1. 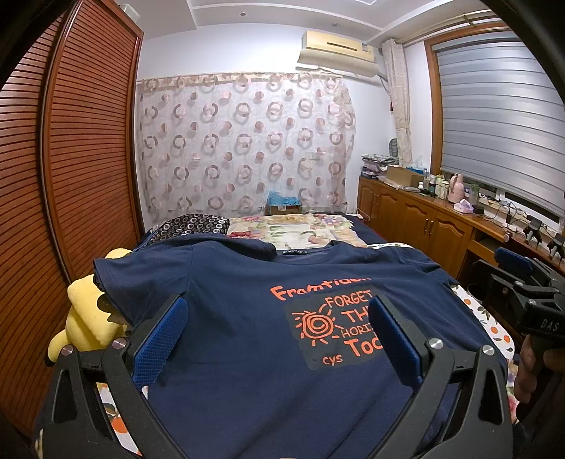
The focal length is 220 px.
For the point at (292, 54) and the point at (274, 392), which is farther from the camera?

point at (292, 54)

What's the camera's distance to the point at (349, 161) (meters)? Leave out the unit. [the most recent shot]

2.19

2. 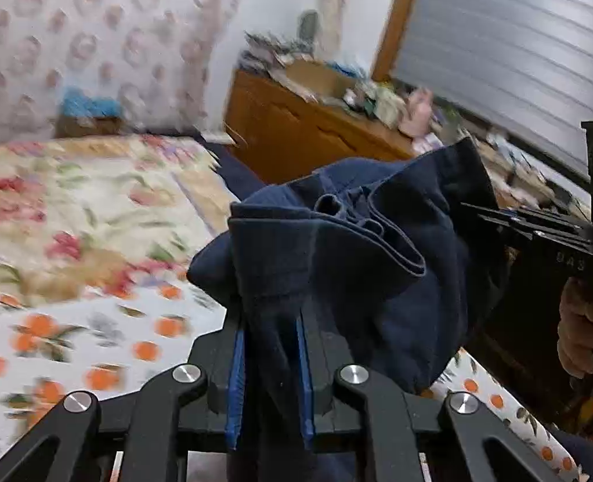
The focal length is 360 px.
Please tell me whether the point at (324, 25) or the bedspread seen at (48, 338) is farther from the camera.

point at (324, 25)

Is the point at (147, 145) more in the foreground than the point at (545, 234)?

No.

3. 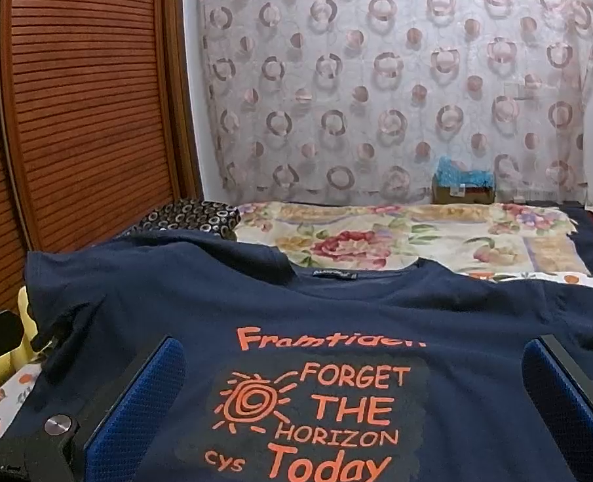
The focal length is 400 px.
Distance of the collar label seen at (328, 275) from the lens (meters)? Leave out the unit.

0.52

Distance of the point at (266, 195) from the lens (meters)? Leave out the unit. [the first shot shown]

2.20

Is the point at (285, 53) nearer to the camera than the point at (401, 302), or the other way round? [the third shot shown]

point at (401, 302)

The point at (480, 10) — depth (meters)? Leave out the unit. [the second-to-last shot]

1.32

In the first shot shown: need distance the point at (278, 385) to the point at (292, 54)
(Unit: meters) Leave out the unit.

2.53

